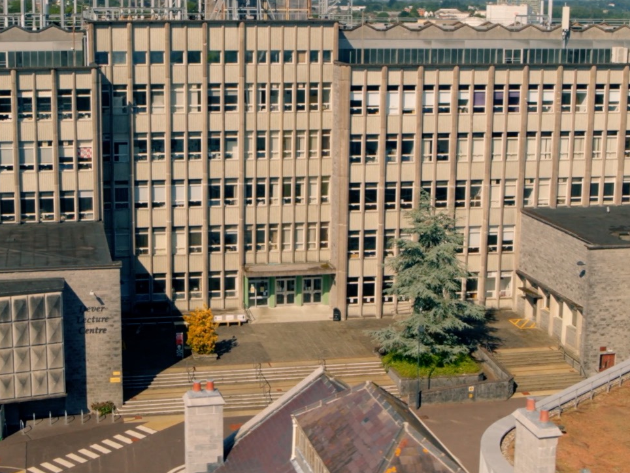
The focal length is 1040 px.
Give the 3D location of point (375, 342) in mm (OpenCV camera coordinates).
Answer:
(3647, 6422, 63838)

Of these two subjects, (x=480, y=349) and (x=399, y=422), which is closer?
(x=399, y=422)

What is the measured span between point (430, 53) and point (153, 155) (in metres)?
20.5

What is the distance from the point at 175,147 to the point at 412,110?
1543 cm

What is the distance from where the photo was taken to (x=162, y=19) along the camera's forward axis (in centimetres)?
6533

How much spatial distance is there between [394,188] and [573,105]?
13100mm

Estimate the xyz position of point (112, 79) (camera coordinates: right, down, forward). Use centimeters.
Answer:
(-1268, -981, 6396)

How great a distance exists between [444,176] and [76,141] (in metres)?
23.9

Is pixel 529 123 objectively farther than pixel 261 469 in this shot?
Yes

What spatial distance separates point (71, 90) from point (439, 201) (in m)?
24.9

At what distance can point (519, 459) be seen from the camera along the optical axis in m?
28.0

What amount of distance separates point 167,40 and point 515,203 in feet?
83.0

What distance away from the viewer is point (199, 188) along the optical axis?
219 feet

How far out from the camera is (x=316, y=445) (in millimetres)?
30383

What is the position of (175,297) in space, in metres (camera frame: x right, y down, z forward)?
(-9.19, 4.04, 68.11)

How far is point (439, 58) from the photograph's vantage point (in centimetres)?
7159

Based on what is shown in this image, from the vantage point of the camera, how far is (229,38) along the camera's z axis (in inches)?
2575

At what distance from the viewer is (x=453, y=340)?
60349mm

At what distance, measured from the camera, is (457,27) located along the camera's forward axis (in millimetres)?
72847

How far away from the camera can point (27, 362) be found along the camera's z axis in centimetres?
5132

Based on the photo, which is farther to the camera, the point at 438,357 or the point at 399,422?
the point at 438,357
